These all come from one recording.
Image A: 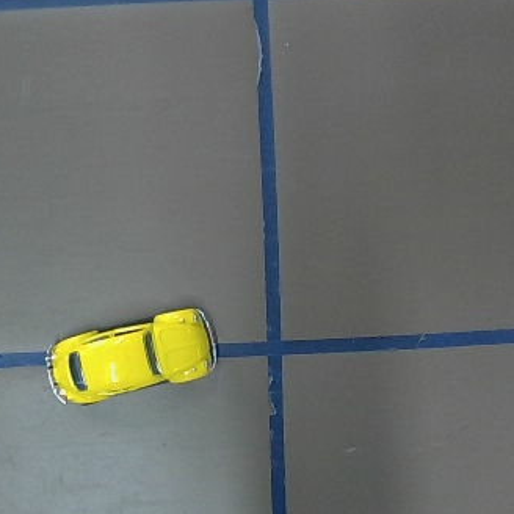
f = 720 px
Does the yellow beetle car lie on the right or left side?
left
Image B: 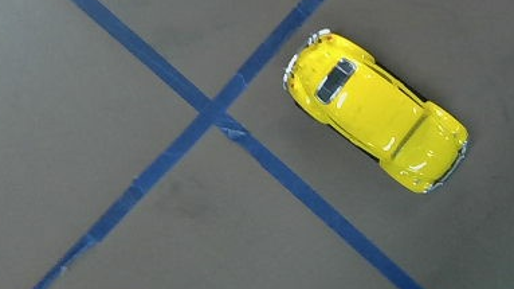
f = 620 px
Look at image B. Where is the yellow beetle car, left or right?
right
